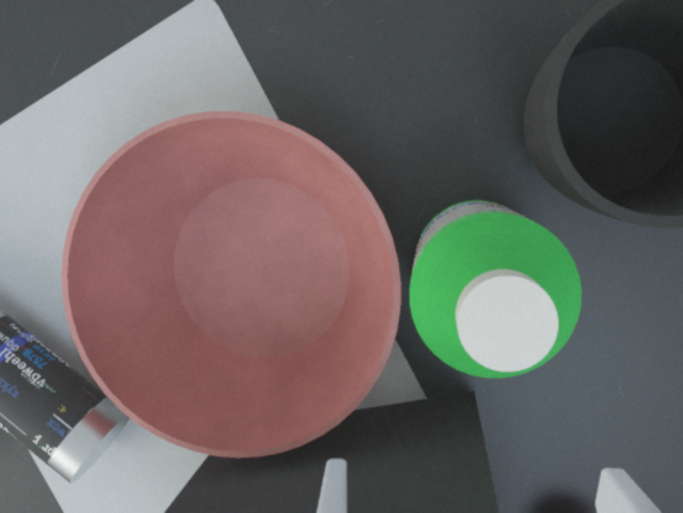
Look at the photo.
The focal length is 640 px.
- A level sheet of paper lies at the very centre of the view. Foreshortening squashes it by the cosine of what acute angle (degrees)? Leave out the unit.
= 11
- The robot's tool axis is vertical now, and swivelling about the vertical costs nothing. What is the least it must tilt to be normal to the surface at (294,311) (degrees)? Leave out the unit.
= 0
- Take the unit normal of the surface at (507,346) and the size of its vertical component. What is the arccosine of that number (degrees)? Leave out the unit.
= 0
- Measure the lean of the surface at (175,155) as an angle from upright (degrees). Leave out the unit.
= 24
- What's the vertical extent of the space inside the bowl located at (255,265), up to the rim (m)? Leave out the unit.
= 0.06
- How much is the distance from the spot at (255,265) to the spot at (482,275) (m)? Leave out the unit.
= 0.16
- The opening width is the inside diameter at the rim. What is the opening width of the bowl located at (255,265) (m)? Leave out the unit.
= 0.15
